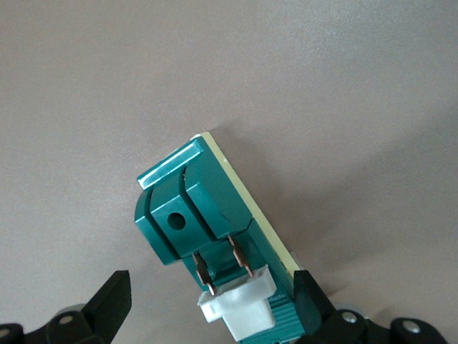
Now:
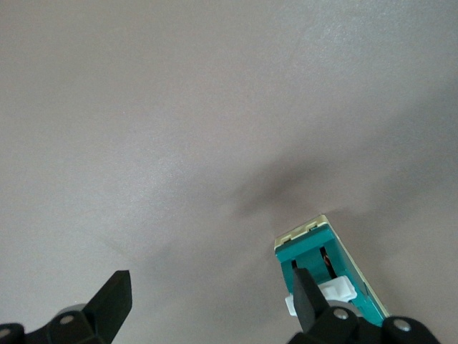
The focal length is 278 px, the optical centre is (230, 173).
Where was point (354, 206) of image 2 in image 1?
[245, 119]
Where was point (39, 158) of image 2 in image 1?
out of view
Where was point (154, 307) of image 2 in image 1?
[27, 269]
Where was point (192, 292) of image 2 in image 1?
[67, 246]
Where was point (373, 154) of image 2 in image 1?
[262, 44]
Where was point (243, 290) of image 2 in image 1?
[124, 241]
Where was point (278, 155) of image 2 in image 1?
[147, 54]
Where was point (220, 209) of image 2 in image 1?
[87, 133]
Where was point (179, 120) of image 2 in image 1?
[28, 14]
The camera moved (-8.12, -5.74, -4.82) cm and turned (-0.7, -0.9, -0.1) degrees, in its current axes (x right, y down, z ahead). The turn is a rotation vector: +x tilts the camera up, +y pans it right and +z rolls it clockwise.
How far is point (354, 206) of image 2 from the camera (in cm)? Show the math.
Match in image 1: (245, 119)
Lens distortion: small
Corrected for the turn = (245, 119) rotated by (0.7, 0.9, 0.1) degrees = (250, 115)
Disparity in x = 250 - 354 = -104 px
Pixels from centre = 250 - 230 = 20 px
Depth = (focal length * move right - pixels from centre * move ahead) / disparity = (278 * (-8.12) - 20 * (-4.82)) / (-104) = (-2257.36 - (-96.4)) / (-104) = -2160.96 / (-104) = 20.8 cm
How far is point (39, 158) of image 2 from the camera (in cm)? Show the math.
Match in image 1: out of view, so can't triangulate
Estimated depth ≈ 25.1 cm
